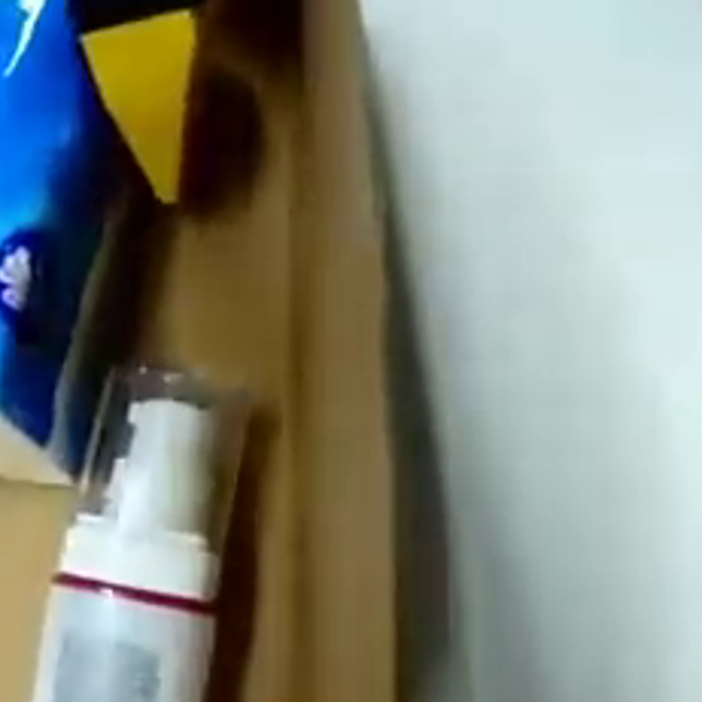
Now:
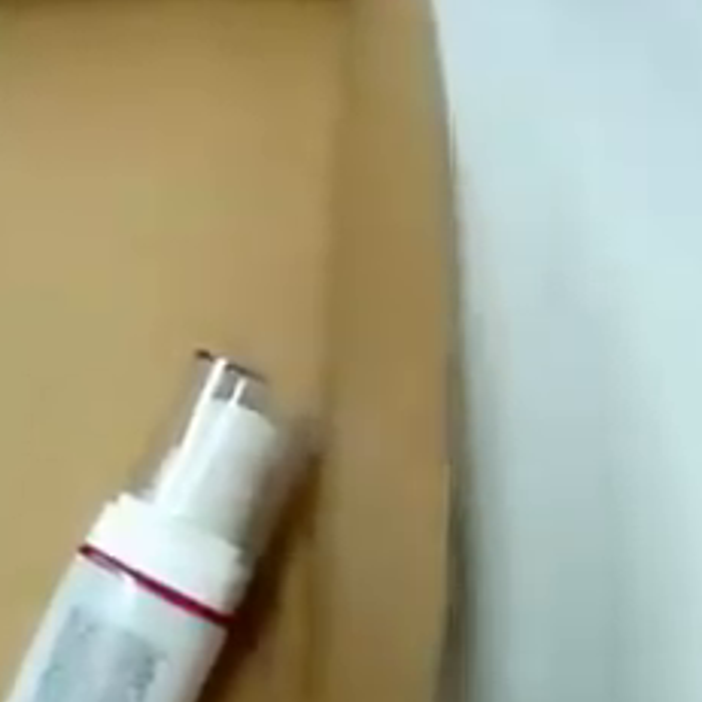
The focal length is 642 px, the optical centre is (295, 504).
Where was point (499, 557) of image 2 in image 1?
[482, 542]
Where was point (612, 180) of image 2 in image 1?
[574, 157]
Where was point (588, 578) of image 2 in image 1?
[574, 557]
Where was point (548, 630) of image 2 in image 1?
[537, 611]
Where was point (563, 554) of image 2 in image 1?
[547, 534]
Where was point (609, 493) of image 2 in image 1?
[590, 470]
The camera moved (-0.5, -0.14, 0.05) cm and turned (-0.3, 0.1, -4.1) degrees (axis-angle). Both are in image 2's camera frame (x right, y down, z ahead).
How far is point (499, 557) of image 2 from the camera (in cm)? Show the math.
Match in image 1: (482, 542)
Lens distortion: too large to triangulate
Depth: about 13.9 cm
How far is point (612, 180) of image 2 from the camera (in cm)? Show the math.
Match in image 1: (574, 157)
Lens distortion: too large to triangulate
Depth: about 16.3 cm
